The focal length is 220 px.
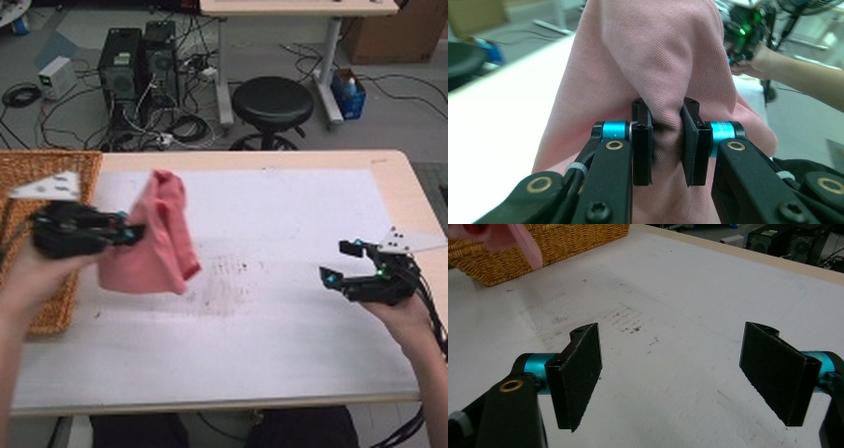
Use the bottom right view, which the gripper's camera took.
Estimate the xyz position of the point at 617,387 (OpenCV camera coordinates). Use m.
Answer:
(-0.028, 0.050, 0.210)

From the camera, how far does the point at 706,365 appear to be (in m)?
0.218

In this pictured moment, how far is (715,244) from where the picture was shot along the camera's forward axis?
487 mm

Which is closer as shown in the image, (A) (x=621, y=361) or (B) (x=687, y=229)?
(A) (x=621, y=361)

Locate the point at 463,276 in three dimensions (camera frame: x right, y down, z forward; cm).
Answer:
(-38.9, -12.6, 46.3)

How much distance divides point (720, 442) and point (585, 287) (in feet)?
1.019

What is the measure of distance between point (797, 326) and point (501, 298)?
0.445 metres

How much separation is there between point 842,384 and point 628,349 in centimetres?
20.1

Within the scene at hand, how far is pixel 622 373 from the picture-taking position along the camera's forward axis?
0.222 m

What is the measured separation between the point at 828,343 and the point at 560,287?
15.37 inches

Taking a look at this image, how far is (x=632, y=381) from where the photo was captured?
0.701 ft

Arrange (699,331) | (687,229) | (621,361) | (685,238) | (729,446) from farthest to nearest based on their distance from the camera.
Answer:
(687,229), (685,238), (699,331), (621,361), (729,446)

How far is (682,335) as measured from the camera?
25.5cm

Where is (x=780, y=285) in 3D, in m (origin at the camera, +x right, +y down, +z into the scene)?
(0.199, -0.075, 0.314)

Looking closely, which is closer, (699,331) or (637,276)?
(699,331)

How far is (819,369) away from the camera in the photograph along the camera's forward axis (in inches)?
2.64

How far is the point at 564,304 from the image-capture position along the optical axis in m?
0.336

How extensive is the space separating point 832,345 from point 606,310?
273 millimetres

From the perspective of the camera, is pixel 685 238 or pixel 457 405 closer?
pixel 457 405

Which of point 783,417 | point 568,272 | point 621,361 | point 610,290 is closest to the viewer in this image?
point 783,417

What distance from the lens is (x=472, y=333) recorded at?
30.3 cm

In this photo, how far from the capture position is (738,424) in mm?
171

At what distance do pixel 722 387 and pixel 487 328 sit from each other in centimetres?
32.3
